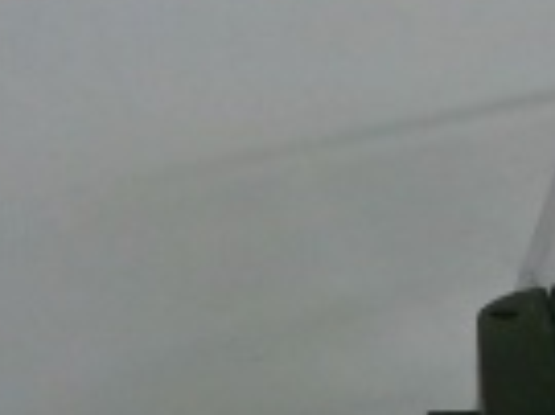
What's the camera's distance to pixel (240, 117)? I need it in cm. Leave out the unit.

20.7

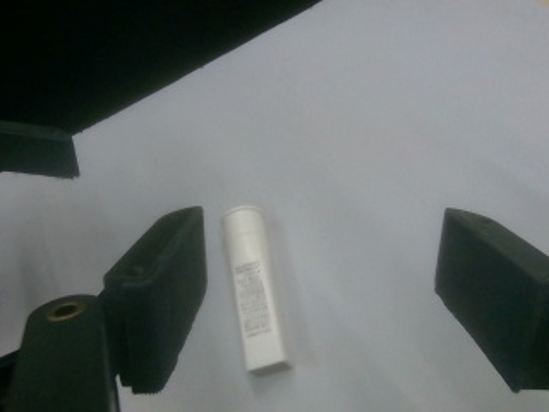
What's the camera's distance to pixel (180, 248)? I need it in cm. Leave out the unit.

8.1

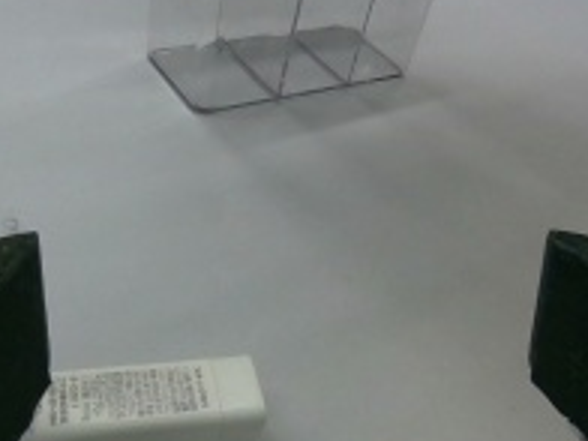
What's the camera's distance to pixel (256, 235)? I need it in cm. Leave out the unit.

23.7

